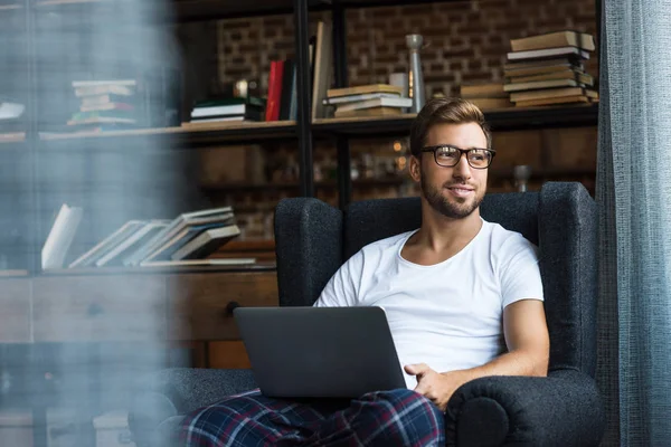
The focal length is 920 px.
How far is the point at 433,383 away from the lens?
1.69m

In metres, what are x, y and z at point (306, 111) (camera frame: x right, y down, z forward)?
(-0.09, -0.35, 2.90)

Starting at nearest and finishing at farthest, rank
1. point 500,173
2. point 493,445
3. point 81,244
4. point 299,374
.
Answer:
point 493,445 → point 299,374 → point 81,244 → point 500,173

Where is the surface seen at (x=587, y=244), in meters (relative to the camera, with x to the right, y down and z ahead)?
(0.55, 0.05, 2.01)

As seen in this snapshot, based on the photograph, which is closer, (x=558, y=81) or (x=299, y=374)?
(x=299, y=374)

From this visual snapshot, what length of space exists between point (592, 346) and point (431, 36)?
4137 mm

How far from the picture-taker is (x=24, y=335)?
1.82 metres

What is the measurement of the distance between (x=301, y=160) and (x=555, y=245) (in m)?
1.09

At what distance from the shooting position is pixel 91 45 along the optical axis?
0.68m

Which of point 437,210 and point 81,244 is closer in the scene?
point 437,210

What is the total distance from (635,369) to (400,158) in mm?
3959

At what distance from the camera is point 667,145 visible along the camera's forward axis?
1987 millimetres

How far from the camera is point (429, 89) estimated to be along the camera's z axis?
5883 millimetres

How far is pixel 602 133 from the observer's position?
223cm

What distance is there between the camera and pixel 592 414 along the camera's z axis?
181cm

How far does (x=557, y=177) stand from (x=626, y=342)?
148 inches

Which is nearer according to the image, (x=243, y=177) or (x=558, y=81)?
(x=558, y=81)

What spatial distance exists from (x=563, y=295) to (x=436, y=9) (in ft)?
13.7

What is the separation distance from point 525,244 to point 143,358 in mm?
1382

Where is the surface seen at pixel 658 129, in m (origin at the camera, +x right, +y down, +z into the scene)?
(0.71, -0.21, 2.01)

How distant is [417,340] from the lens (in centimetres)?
200

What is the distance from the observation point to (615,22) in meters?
2.12

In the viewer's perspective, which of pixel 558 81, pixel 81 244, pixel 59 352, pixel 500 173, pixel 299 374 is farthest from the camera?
pixel 500 173
